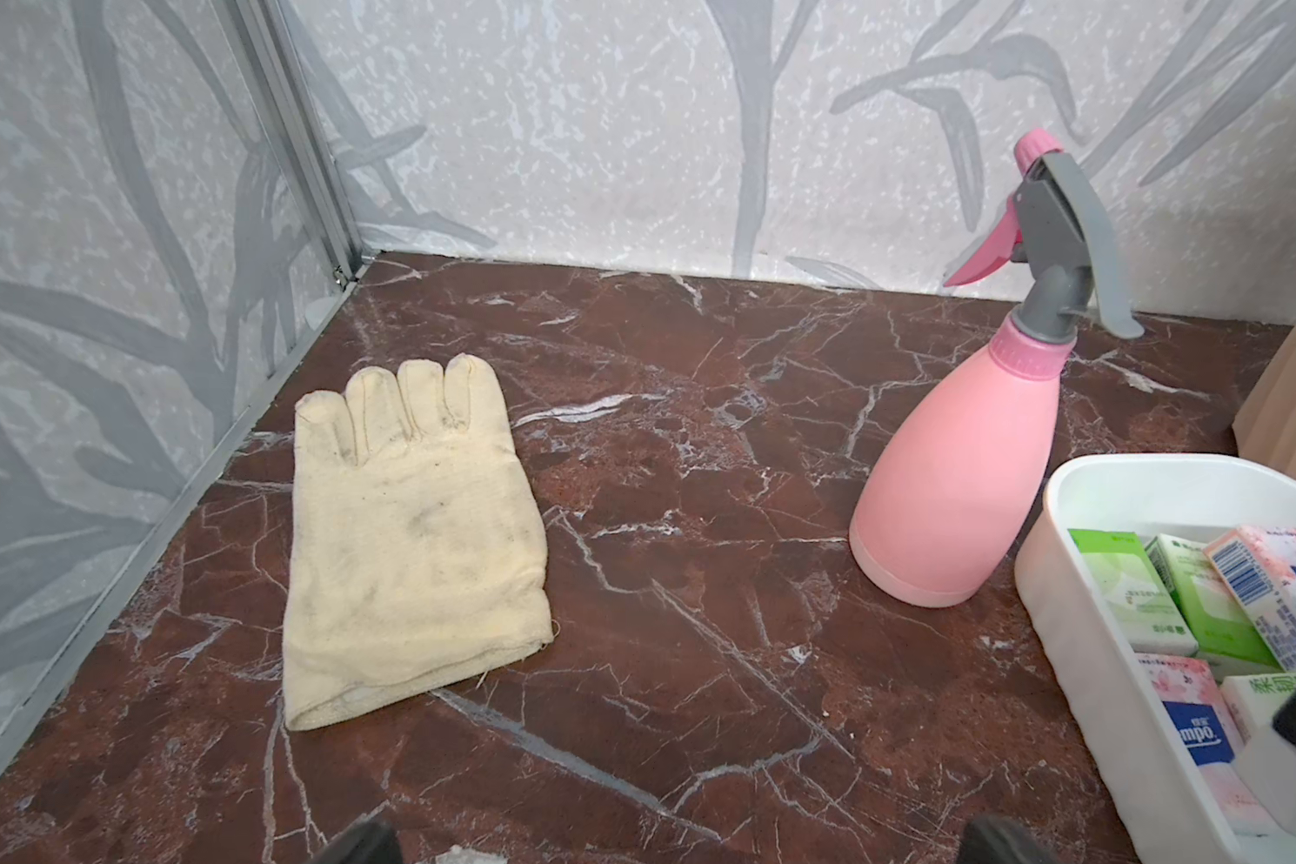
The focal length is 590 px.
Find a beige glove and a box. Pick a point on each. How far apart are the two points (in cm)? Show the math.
Beige glove: pixel (417, 603), depth ≈ 32.0 cm
Box: pixel (1234, 650), depth ≈ 29.8 cm
Difference across the image ≈ 42.7 cm
Depth difference = 32.0 - 29.8 = 2.2 cm
Total distance = √(difference across the image² + depth difference²) = √(42.7² + 2.2²) = 42.8 cm
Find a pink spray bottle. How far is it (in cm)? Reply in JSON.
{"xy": [945, 505], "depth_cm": 28.9}
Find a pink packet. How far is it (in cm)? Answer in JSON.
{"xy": [1182, 679], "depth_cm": 28.5}
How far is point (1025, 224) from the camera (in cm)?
24.5
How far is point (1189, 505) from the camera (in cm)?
35.0
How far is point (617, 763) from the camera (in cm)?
28.1
